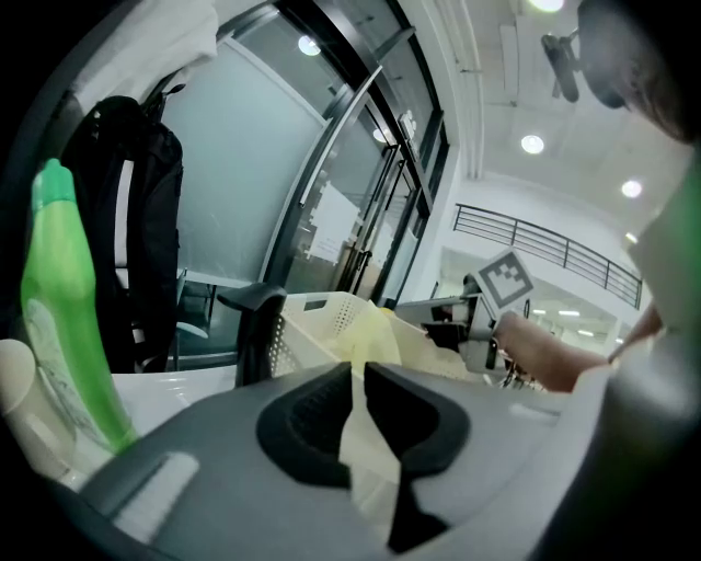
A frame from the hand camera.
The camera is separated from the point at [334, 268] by 151 centimetres.
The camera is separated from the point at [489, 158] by 296 centimetres.
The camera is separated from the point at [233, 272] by 85 centimetres.
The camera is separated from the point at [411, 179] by 203 centimetres.
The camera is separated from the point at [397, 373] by 9 centimetres.
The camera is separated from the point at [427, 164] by 235 centimetres.
